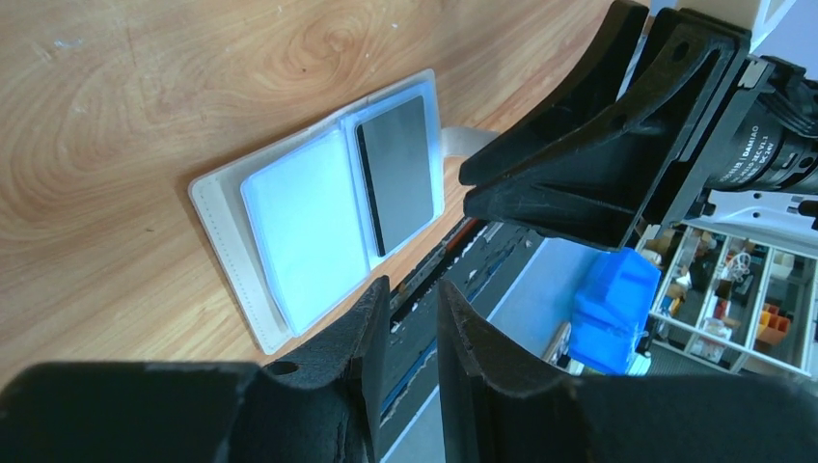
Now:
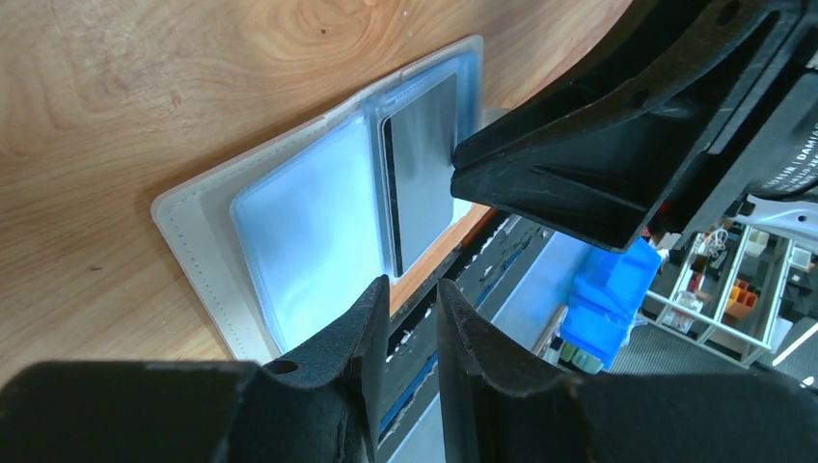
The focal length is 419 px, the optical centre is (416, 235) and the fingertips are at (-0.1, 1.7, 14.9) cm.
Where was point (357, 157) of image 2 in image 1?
[337, 159]
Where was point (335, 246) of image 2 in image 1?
[323, 225]
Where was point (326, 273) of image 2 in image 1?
[316, 251]
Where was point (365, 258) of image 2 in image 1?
[347, 238]
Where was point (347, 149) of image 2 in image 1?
[328, 152]
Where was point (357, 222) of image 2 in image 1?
[340, 211]
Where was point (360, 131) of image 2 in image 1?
[337, 139]
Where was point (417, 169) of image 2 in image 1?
[389, 169]
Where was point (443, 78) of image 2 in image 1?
[404, 101]
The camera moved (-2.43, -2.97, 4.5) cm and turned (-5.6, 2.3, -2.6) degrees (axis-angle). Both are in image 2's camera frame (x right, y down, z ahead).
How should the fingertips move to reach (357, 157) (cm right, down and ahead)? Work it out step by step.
Match in image 1: (337, 159)
Lens distortion: small
With the camera's turn undone = (337, 159) rotated by (5.6, -2.3, 2.6) degrees = (322, 111)
Shift in y = 111 - 157 = -46 px
Pixels from centre = 111 - 235 = -124 px
Depth = (focal length · move down - pixels from centre · move ahead) / shift = (419 · (-2.97) - (-124) · 4.5) / (-46) = (-1244.43 - (-558)) / (-46) = -686.43 / (-46) = 14.9 cm
Right of the camera = (x - centre x) · depth / focal length = (357 - 416) · 14.9 / 419 = -2.1 cm
Down from the camera = (y - centre y) · depth / focal length = (157 - 235) · 14.9 / 419 = -2.8 cm
From the fingertips = (right, down, depth) - fingertips = (-2.1, -2.8, 14.9) - (-0.1, 1.7, 14.9) = (-2.0, -4.5, 0.0) cm
Between the fingers? no
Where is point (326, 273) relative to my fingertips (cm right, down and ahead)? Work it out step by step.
Match in image 1: (316, 251)
Lens distortion: small
With the camera's turn undone = (316, 251) rotated by (5.6, -2.3, 2.6) degrees = (298, 205)
Shift in y = 205 - 273 = -68 px
Pixels from centre = 205 - 235 = -30 px
Depth = (focal length · move down - pixels from centre · move ahead) / shift = (419 · (-2.97) - (-30) · 4.5) / (-68) = (-1244.43 - (-135)) / (-68) = -1109.43 / (-68) = 16.3 cm
Right of the camera = (x - centre x) · depth / focal length = (326 - 416) · 16.3 / 419 = -3.5 cm
Down from the camera = (y - centre y) · depth / focal length = (273 - 235) · 16.3 / 419 = 1.5 cm
From the fingertips = (right, down, depth) - fingertips = (-3.5, 1.5, 16.3) - (-0.1, 1.7, 14.9) = (-3.4, -0.2, 1.4) cm
Between the fingers? maybe
